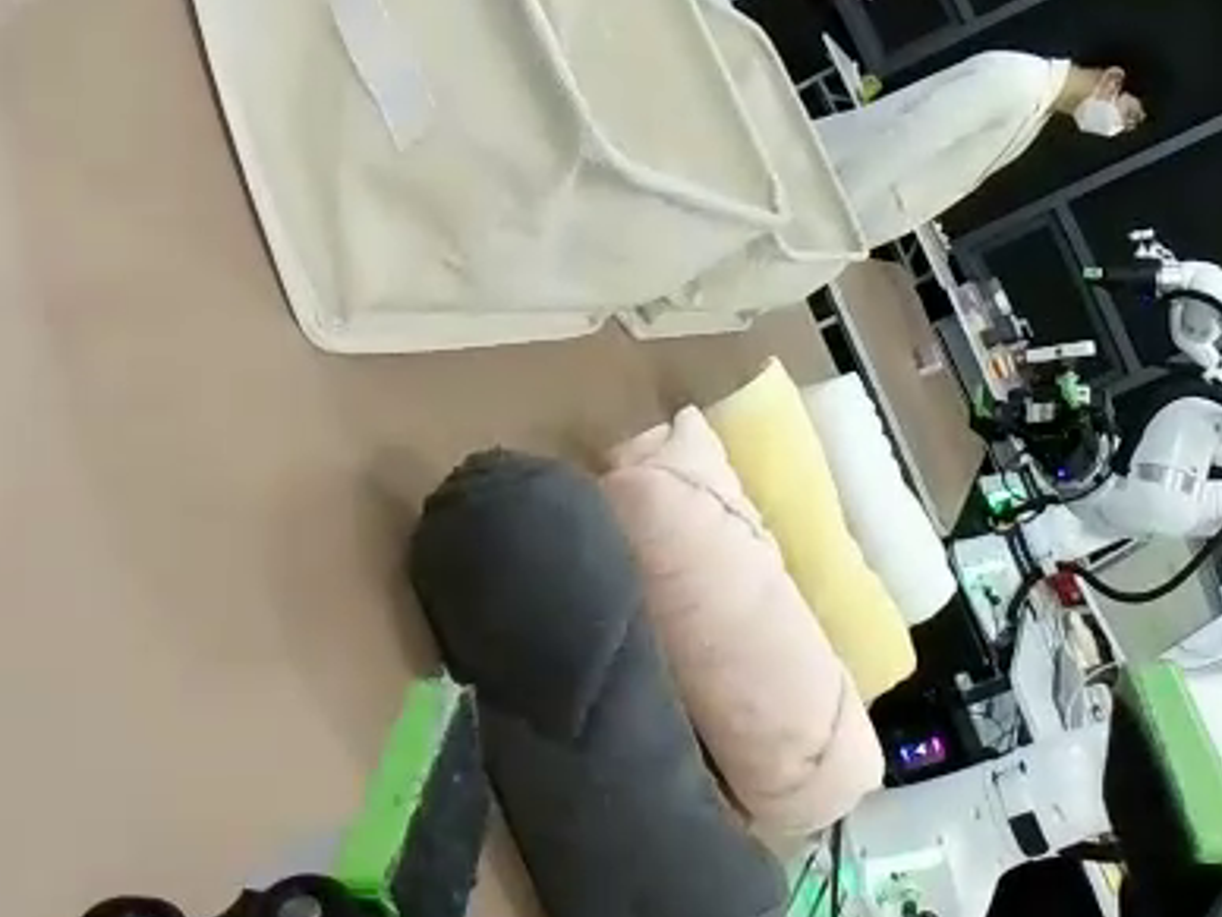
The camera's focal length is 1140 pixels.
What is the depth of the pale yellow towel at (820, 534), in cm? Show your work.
Actual size: about 20.3 cm
Opposite edges: (744, 389), (896, 680)
Size in pixels = sqrt((896 - 744)^2 + (680 - 389)^2) = 328 px
Depth = focal length * actual size / size in pixels = 1140 * 20.3 / 328 = 70.6 cm
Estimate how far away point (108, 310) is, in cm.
30.4
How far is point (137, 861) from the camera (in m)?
0.231
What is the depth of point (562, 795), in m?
0.362
